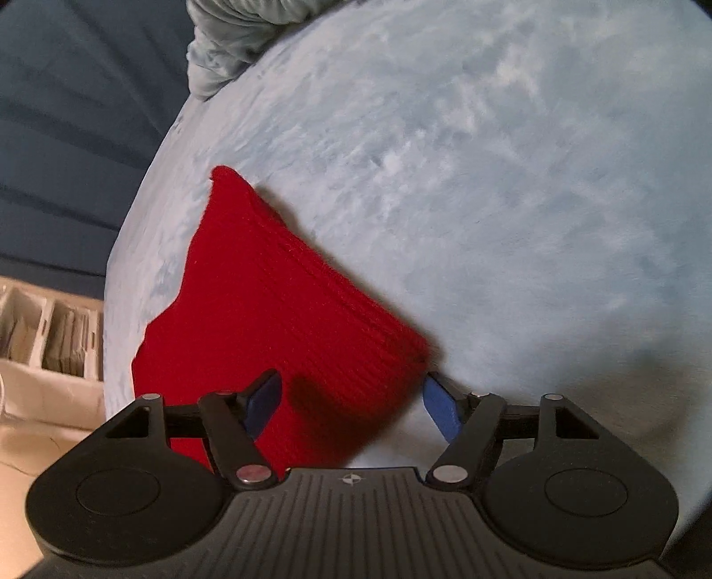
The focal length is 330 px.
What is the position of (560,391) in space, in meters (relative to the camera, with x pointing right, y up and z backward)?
(0.085, -0.038, -0.116)

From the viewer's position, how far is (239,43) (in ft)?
1.636

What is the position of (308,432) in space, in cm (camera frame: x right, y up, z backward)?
(-2.6, -7.6, -18.1)

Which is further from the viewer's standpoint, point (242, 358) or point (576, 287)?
point (242, 358)

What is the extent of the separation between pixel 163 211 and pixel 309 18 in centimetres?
51.0

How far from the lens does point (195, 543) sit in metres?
0.037

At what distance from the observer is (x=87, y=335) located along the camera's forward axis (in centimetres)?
103.4

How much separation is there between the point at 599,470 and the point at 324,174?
26.1 cm

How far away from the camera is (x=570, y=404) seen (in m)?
0.078

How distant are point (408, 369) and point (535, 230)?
0.091 meters

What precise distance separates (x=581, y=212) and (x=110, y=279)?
1.319 meters

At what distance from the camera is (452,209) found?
0.171m

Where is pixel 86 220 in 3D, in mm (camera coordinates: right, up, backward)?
(-1054, 314, -971)

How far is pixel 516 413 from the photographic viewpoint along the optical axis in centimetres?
8.5

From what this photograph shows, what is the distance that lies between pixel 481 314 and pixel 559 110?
124mm

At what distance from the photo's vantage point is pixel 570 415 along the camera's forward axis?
0.074 m

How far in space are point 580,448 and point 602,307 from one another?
81 millimetres

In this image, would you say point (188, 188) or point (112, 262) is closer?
point (188, 188)

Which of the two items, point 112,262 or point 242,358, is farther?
point 112,262

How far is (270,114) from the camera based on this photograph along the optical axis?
0.377 metres

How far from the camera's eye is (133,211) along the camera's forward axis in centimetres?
99.6

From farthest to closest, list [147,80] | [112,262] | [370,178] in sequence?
1. [112,262]
2. [147,80]
3. [370,178]

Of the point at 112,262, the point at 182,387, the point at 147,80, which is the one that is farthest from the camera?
the point at 112,262
